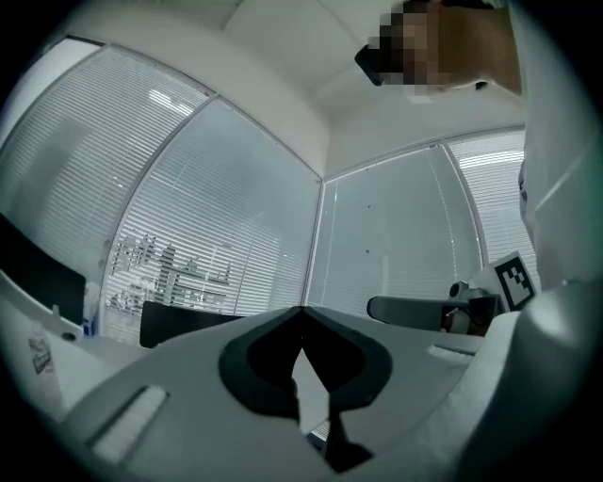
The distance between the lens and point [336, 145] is 1362 mm.
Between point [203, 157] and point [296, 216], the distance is 706 mm.
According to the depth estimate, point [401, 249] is 699 mm from the camera.
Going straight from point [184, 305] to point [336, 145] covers 1829 mm.
